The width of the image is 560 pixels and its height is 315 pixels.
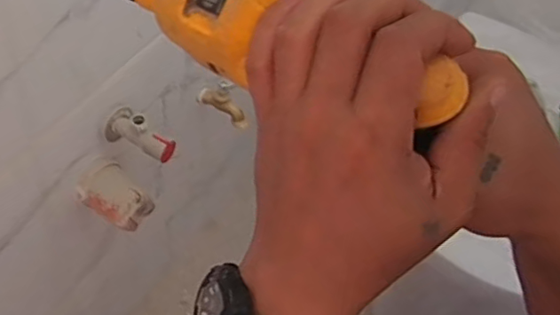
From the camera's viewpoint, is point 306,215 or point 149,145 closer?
point 306,215

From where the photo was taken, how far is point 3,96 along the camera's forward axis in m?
0.464

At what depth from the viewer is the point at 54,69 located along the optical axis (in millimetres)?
513

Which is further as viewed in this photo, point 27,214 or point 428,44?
point 27,214

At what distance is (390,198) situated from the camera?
0.232 meters

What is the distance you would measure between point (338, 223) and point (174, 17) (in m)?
0.127

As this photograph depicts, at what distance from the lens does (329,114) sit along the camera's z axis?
0.755 ft

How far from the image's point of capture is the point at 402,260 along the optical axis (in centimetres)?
24.5

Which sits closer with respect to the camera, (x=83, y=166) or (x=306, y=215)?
(x=306, y=215)

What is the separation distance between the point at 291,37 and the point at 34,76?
1.122 ft

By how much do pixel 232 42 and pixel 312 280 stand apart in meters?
0.115

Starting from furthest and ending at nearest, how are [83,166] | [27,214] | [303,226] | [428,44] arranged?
[83,166] > [27,214] > [303,226] > [428,44]

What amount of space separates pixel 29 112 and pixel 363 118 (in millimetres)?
392

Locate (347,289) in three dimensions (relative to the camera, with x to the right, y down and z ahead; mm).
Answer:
(27, 55, 252)

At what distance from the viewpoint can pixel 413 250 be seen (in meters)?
0.244

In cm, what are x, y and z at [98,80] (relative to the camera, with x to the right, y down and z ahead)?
(-19.7, -8.3, 58.2)

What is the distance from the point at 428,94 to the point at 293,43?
59 mm

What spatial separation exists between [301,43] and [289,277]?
10.3 centimetres

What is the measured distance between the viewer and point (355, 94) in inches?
9.08

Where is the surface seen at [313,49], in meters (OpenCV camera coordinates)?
(0.013, -0.045, 0.234)

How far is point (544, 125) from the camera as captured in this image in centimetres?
30.3

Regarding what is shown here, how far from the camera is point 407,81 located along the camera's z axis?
22.2 centimetres

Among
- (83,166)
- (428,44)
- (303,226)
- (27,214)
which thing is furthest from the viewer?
(83,166)
